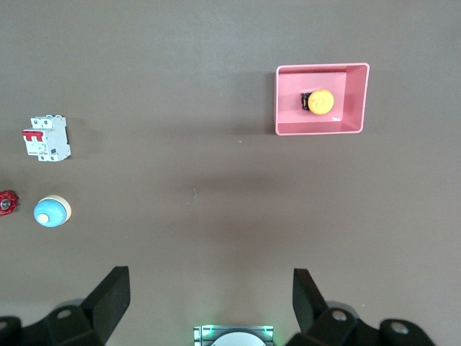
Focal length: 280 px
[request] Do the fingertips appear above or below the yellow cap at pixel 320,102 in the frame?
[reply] Below
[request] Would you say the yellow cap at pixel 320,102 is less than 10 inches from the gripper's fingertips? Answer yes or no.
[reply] No
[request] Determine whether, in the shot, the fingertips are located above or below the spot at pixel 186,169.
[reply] Below
